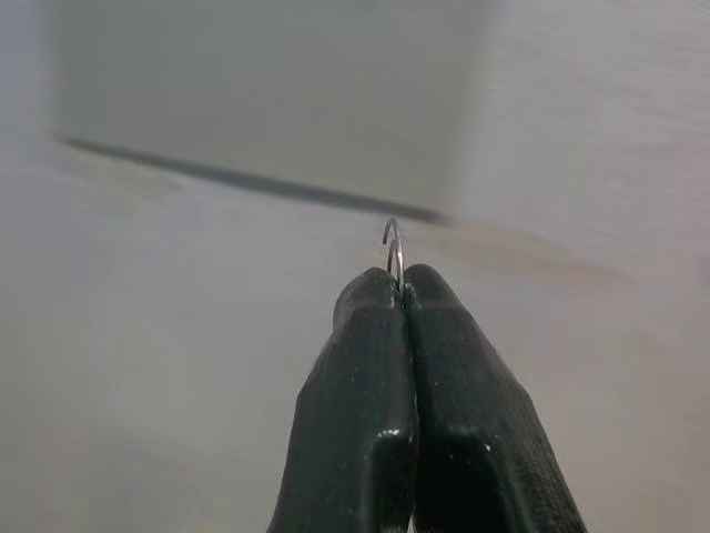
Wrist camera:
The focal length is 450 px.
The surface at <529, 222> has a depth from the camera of 0.313 metres.
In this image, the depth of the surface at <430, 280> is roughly 0.086 metres.
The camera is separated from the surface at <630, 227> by 0.302 metres.
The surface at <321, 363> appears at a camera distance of 0.067 metres.
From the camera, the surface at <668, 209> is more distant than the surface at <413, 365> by 0.226 metres.
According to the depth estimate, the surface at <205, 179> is 0.352 metres from the camera.
